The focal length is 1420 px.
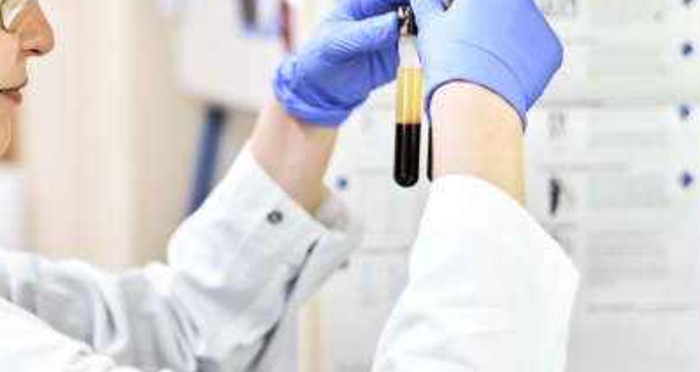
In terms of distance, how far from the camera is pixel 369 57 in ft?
4.34

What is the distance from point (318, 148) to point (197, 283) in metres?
0.19

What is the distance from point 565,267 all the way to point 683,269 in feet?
1.64

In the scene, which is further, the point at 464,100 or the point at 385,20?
the point at 385,20

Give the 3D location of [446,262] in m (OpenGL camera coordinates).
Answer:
(0.07, -0.05, -0.97)

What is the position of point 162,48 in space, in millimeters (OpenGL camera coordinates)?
(-335, 246, -2506)

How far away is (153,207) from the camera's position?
2.42m

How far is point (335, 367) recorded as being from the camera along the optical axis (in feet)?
4.72

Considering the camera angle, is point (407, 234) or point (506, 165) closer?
point (506, 165)

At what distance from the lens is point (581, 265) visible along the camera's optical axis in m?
1.46

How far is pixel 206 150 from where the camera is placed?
7.90 ft

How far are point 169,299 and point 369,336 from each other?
0.69 feet

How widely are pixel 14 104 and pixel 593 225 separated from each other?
0.62 meters

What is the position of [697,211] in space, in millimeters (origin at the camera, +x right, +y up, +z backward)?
(354, -25, -1484)

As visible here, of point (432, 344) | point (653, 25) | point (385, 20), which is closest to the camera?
point (432, 344)

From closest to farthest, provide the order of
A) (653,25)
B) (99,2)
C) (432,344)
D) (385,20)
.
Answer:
(432,344) → (385,20) → (653,25) → (99,2)

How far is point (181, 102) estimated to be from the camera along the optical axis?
2473mm

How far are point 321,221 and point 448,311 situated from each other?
444 mm

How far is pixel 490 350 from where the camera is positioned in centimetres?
95

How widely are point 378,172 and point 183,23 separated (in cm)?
99

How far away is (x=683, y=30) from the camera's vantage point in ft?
4.78

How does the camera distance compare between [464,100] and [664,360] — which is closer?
[464,100]

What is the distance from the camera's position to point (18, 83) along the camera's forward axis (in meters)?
1.13
